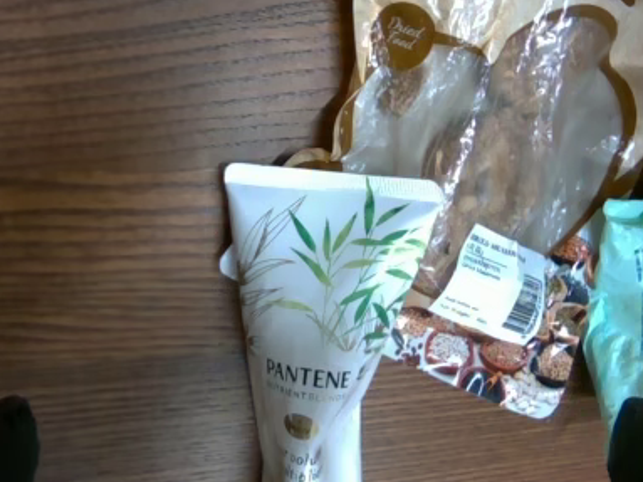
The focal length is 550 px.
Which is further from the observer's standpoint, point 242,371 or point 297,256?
point 242,371

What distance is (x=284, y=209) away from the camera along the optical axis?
198 mm

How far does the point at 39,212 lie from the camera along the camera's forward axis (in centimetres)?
20.0

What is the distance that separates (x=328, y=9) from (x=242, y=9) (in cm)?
3.4

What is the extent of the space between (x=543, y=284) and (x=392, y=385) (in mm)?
80

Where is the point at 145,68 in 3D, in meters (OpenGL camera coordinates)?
(-0.065, 0.064, -0.200)

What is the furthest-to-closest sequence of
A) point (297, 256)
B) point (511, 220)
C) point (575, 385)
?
point (575, 385), point (511, 220), point (297, 256)

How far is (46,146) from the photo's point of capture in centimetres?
19.7

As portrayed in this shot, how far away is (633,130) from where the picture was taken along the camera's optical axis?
23.2cm

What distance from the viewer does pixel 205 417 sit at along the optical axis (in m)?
0.230

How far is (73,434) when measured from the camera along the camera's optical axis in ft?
0.715

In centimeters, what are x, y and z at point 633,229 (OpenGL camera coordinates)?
(12.9, 0.5, -22.6)

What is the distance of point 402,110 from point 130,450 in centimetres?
17.6

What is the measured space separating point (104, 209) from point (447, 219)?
0.428 ft

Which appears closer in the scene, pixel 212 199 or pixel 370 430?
pixel 212 199

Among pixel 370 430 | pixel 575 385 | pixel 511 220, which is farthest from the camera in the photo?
pixel 575 385

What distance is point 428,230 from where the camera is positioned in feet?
0.672

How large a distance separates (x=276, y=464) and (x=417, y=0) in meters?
0.184

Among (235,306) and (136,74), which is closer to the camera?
(136,74)

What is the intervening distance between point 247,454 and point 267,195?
0.117m

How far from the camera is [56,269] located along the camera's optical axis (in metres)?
0.205

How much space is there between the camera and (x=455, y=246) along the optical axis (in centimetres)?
21.2

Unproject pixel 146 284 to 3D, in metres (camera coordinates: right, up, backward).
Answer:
(-0.069, -0.017, -0.215)
